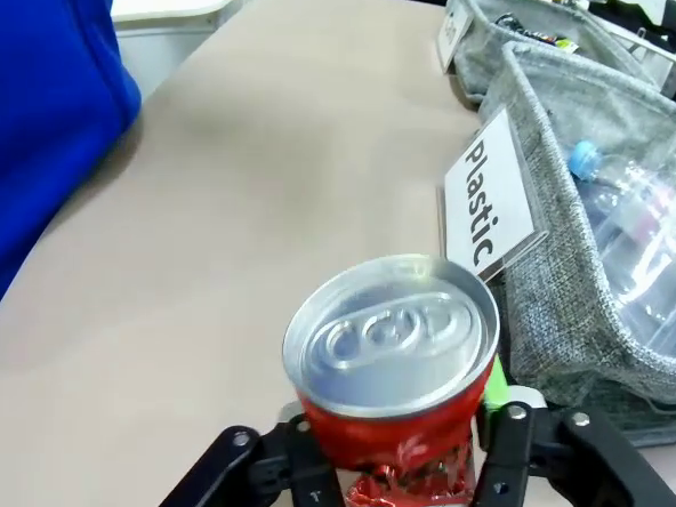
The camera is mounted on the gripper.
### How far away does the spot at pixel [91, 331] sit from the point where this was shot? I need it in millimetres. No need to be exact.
206 mm

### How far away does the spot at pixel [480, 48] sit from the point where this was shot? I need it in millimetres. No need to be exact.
357 mm

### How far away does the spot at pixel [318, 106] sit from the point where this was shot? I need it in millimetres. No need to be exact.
371 mm

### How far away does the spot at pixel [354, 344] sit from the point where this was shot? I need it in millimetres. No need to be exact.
91 mm

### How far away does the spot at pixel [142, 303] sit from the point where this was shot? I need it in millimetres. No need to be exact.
222 mm

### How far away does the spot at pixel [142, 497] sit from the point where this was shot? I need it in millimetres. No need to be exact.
154 mm

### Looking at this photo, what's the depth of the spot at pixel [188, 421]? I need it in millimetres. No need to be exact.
182 mm

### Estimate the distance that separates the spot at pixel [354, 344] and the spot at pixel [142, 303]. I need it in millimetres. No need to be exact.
176 mm

